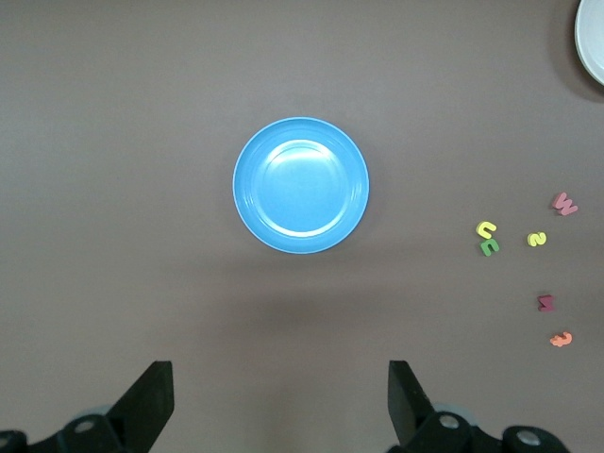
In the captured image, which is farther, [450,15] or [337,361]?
[337,361]

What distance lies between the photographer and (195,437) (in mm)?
621

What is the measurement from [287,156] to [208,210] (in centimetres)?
14.8

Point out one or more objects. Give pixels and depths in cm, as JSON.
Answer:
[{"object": "blue plate", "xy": [300, 184], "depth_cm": 54.7}]

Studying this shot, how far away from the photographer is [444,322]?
584mm

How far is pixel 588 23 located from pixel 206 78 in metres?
0.540

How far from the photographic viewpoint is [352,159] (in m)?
0.529

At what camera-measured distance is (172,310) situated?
0.586 metres

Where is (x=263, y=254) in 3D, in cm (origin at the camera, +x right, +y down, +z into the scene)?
(-6.4, 3.7, 57.0)

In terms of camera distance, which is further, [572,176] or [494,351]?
[494,351]

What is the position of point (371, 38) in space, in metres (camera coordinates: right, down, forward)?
(0.095, -0.276, 0.521)

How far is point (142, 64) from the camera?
530mm

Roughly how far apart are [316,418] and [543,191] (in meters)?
0.512

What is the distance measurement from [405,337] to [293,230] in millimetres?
251

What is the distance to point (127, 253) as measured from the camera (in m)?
0.572

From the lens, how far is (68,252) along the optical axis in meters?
0.574

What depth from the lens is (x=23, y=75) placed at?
0.534 meters

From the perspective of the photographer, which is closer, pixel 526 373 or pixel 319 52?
pixel 319 52
